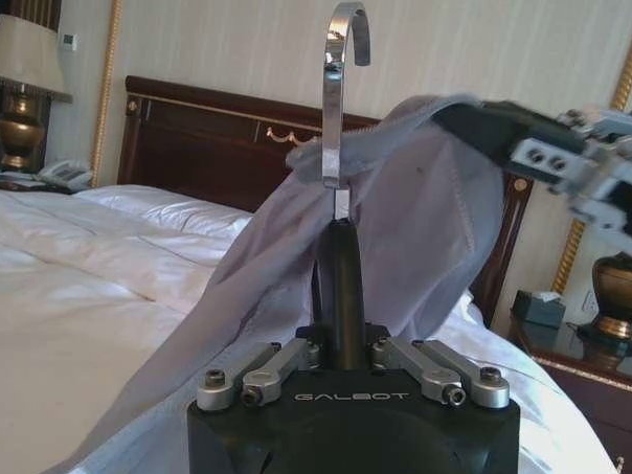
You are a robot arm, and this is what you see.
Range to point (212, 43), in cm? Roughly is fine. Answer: 198cm.
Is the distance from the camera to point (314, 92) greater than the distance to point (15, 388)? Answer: Yep.
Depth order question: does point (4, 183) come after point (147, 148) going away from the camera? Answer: Nope.
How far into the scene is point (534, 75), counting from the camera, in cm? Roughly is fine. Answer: 159cm.
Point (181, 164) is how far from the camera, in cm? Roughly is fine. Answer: 204cm.
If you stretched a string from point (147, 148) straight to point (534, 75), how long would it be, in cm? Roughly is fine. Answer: 179cm.
